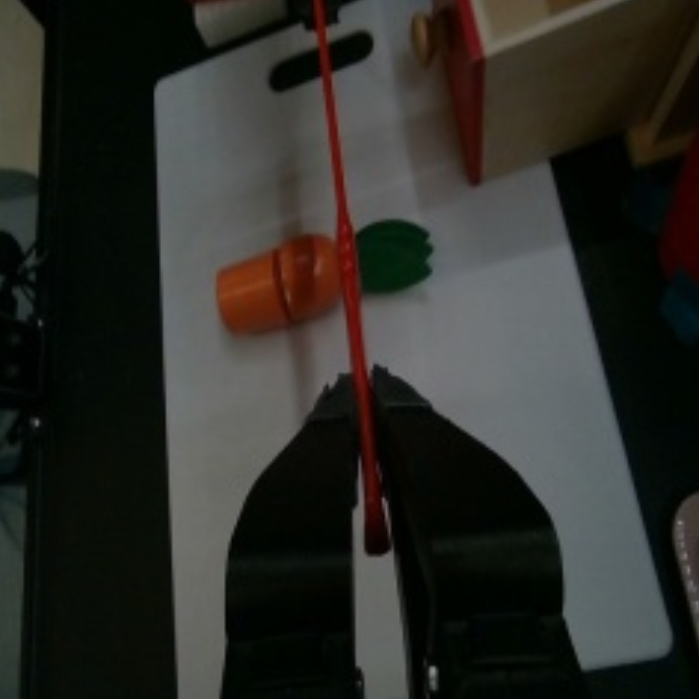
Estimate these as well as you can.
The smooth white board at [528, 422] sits 276 mm from the camera.
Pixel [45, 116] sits 425 mm from the camera.
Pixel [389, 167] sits 335 mm from the camera.
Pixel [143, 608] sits 296 mm from the camera.
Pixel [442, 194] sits 321 mm from the camera.
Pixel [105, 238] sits 376 mm from the camera.
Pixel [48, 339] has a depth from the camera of 362 mm.
